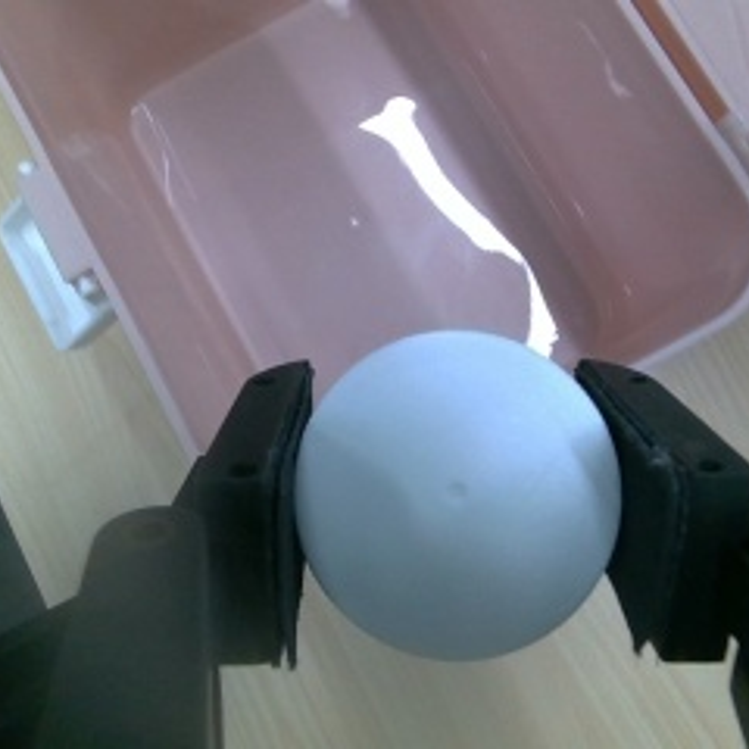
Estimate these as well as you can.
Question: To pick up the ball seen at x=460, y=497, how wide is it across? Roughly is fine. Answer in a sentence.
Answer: That'd be about 4 cm.

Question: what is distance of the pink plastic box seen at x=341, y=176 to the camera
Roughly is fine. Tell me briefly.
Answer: 31 cm or so.

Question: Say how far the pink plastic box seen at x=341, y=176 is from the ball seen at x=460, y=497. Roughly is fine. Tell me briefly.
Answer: About 25 cm apart.

